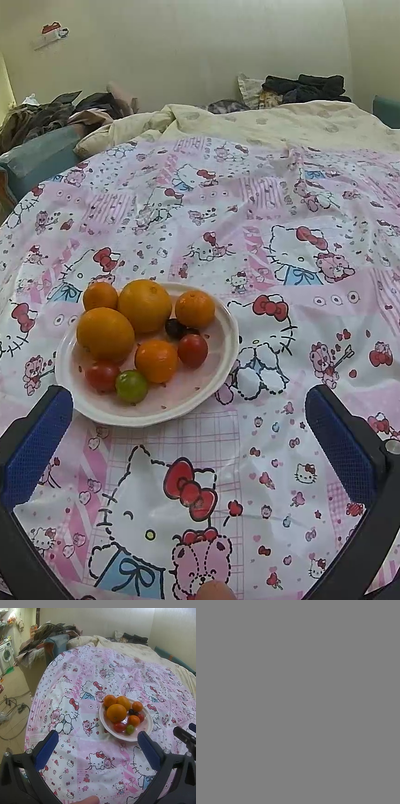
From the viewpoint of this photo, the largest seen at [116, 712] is 10.8 inches away.
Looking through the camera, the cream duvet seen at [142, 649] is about 41.8 inches away.
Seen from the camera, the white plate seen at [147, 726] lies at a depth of 11.4 inches.
